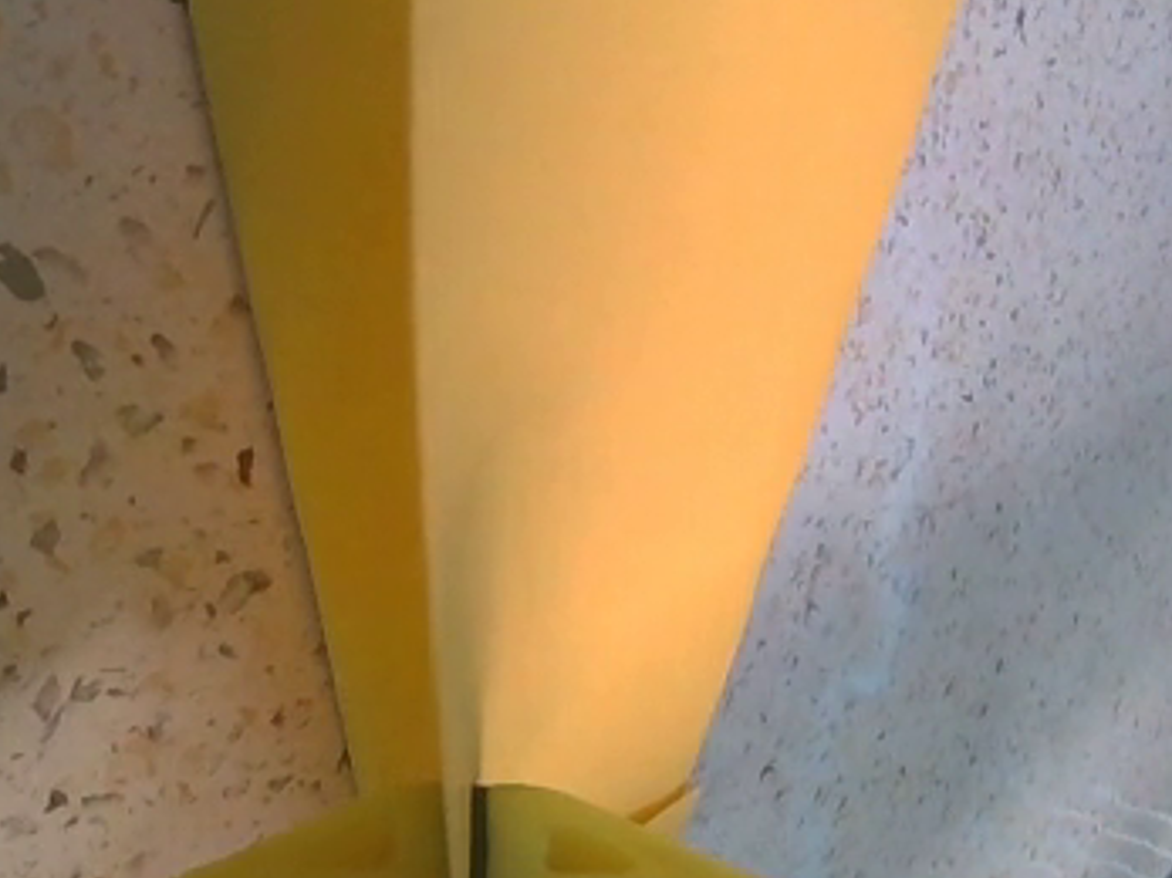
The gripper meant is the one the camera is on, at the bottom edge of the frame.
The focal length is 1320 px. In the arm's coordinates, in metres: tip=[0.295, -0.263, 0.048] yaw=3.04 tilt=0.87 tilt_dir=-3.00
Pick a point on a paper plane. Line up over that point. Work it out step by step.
Paper plane: at (562, 173)
Where the gripper would land: (156, 677)
Offset right in the image ≈ 0.050 m
Offset up in the image ≈ 0.040 m
Image right, in the arm's axes = (cos(yaw), sin(yaw)) = (cos(3.04), sin(3.04)) = (-0.995, 0.101)
Image up, in the arm's axes = (-sin(yaw), cos(yaw)) = (-0.101, -0.995)
Move = offset right * image right + offset up * image up = 0.050 * (-0.995, 0.101) + 0.040 * (-0.101, -0.995) = (-0.054, -0.035) m
New position = tip + move = (0.295, -0.263) + (-0.054, -0.035) = (0.241, -0.298) m
Distance to move = sqrt((-0.054)^2 + (-0.035)^2) = 0.064 m
Already lined up (within 0.02 m)? 0.064 >= 0.02, so no
